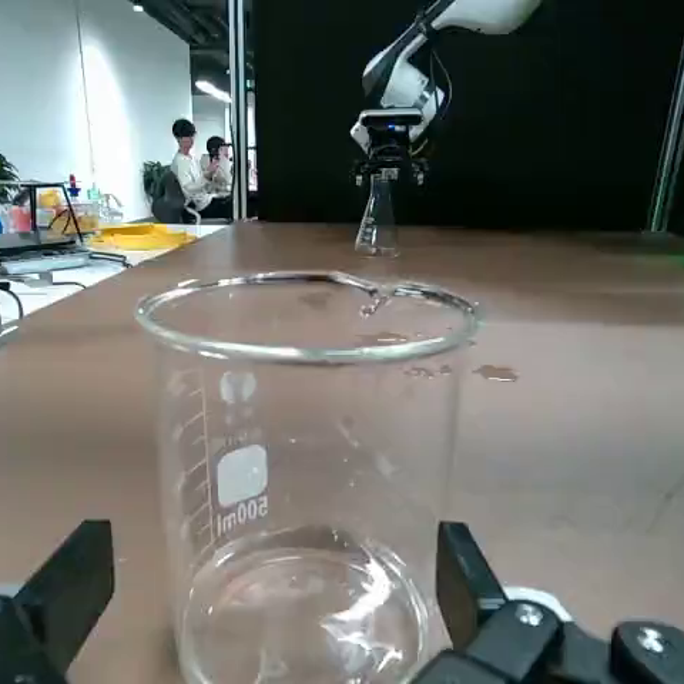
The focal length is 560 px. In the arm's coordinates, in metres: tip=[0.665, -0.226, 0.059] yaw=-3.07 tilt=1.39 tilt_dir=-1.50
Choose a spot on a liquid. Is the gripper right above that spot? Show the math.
Liquid: pixel (305, 604)
Spot straight below the gripper: (280, 643)
Error right in the picture ≈ 0.008 m
Error up in the picture ≈ 0.010 m
Picture right, in the arm's axes = (cos(yaw), sin(yaw)) = (cos(-3.07), sin(-3.07)) = (-0.997, -0.072)
Picture up, in the arm's axes = (-sin(yaw), cos(yaw)) = (0.072, -0.997)
Move = error right × picture right + error up × picture up = 0.008 × (-0.997, -0.072) + 0.010 × (0.072, -0.997) = (-0.007, -0.011) m
New position = tip + move = (0.665, -0.226) + (-0.007, -0.011) = (0.658, -0.237) m
Distance to move = √((-0.007)² + (-0.011)²) = 0.013 m
Lined up (within 0.02 m)? 0.013 < 0.02, so yes
